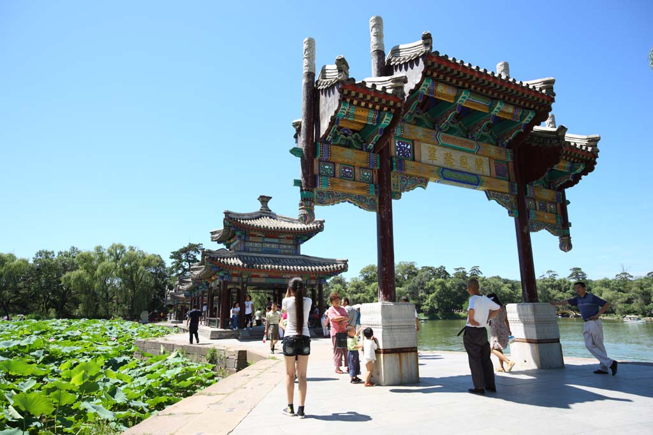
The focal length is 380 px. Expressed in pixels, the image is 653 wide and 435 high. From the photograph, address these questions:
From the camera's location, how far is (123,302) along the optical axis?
131 ft

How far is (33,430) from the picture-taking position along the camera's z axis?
4715 mm

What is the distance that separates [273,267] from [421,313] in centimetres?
4676

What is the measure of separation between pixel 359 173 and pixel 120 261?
4100 cm

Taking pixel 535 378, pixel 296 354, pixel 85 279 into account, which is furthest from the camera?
pixel 85 279

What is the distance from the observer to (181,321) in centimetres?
3581

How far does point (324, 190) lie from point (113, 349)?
325 inches

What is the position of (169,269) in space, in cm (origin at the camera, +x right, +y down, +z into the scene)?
(-2205, 733, 5388)

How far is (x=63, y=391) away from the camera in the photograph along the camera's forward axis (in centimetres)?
488

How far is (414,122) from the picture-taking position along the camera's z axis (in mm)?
6961

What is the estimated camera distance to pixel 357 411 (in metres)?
4.02

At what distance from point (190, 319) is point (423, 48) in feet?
35.9

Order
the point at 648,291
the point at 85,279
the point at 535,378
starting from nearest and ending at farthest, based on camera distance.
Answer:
1. the point at 535,378
2. the point at 85,279
3. the point at 648,291

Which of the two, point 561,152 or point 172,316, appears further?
point 172,316

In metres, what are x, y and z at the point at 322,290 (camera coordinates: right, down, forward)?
(-0.22, 3.82, 20.00)

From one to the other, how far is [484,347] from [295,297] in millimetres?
2645

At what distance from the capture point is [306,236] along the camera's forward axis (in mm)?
20938

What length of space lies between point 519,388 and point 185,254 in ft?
185

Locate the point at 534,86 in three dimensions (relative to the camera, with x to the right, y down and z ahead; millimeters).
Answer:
(3820, -2398, 7047)

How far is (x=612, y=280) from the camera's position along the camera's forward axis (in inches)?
2480

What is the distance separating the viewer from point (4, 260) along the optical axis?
1614 inches

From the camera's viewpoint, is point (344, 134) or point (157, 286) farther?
point (157, 286)

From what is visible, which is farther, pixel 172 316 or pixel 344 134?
pixel 172 316
